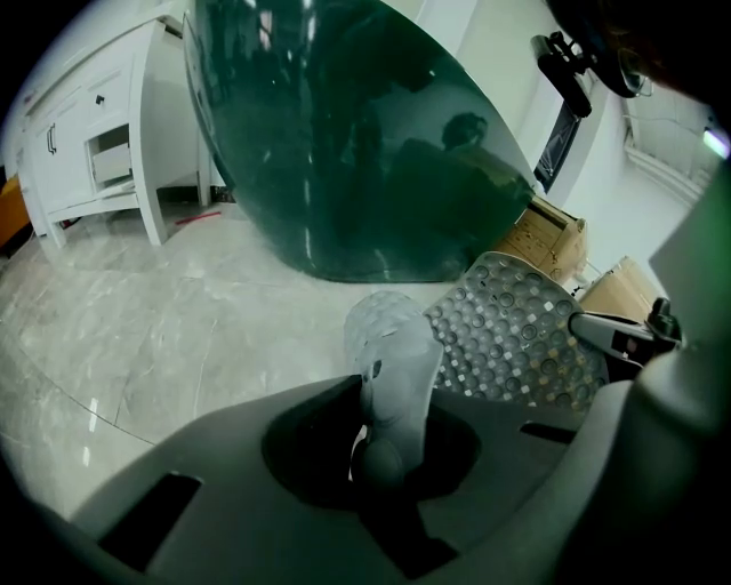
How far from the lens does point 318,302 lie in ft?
1.42

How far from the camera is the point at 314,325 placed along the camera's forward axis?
0.38 meters

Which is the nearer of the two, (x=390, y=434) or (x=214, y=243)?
(x=390, y=434)

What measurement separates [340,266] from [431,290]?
0.38 m

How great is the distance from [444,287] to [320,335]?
1.836 ft

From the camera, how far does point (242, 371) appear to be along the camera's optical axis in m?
0.26

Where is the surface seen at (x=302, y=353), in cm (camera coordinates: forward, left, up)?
(32.2, 12.3, -12.2)

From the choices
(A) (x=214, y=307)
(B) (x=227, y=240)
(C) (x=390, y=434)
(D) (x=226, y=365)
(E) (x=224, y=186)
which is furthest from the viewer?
(E) (x=224, y=186)

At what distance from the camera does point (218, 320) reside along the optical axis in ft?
1.00

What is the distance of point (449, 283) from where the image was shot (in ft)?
2.39

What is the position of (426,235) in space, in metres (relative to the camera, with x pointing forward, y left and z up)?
(0.416, -0.160, 0.145)

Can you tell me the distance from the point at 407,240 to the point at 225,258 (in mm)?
532

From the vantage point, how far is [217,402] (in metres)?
0.20

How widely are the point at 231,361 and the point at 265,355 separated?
66 millimetres

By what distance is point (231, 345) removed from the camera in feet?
0.92

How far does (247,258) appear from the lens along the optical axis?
1.537 ft
